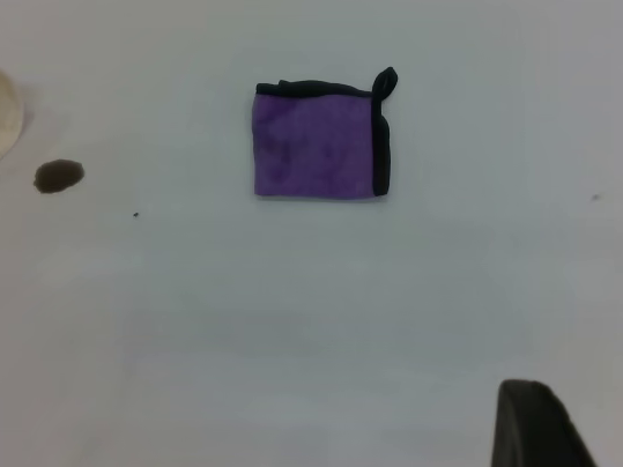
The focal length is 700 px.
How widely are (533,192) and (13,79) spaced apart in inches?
18.97

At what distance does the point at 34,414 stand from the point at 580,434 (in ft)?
1.23

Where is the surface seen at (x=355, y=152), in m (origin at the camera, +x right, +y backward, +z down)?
(0.037, -0.596, -0.069)

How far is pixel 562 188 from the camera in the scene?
570mm

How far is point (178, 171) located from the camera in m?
0.60

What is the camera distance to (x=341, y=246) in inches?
21.78

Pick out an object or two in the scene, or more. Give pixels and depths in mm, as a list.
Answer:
- rag (318, 143): 603 mm
- stain (59, 176): 605 mm

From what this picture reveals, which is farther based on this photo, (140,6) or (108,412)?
(140,6)

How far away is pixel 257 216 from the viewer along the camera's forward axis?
573 mm

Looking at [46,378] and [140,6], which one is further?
[140,6]

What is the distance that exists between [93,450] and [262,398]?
11.9 cm

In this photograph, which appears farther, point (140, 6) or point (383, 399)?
point (140, 6)

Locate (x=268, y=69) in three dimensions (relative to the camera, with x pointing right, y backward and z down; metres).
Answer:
(-0.040, -0.654, -0.152)

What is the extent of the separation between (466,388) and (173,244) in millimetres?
250

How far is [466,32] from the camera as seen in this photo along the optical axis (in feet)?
2.19

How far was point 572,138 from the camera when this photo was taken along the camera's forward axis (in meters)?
0.60

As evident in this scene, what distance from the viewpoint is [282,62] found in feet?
2.16

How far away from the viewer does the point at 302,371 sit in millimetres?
501
